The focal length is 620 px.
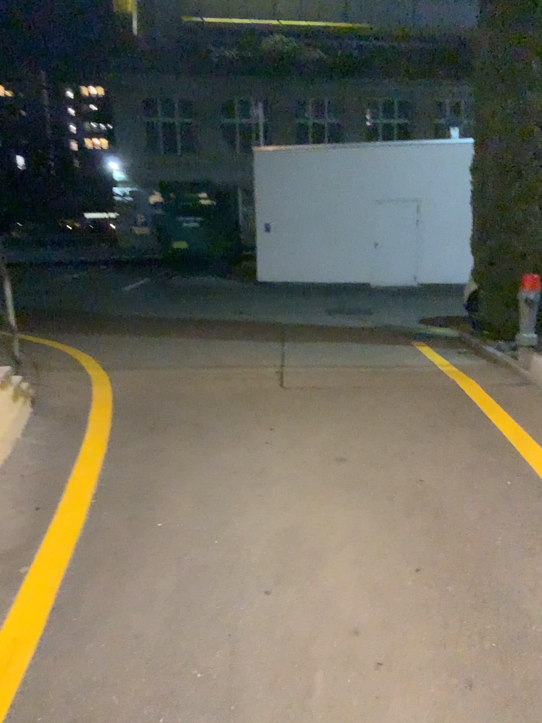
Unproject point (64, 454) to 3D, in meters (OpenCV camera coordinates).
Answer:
(-1.29, 0.58, 3.86)

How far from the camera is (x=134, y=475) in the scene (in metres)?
3.57

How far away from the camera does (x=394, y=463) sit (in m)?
3.67

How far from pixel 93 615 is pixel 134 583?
0.76 feet

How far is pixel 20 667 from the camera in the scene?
204 centimetres

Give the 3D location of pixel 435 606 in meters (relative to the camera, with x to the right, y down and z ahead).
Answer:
(0.62, 0.92, 2.33)

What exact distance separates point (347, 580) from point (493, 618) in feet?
1.83

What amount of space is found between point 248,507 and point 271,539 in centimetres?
35

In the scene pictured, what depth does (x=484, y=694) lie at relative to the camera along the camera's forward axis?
1.92 m

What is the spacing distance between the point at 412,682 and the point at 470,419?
270 cm

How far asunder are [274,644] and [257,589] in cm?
34

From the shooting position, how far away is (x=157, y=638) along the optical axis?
2.18 meters

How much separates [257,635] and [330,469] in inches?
59.8

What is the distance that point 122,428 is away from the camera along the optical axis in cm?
434

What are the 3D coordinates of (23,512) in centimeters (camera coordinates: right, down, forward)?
(-125, 76, 312)

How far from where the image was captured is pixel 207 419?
14.9 ft

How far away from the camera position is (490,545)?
9.00 ft

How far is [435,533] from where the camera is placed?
2.85 m
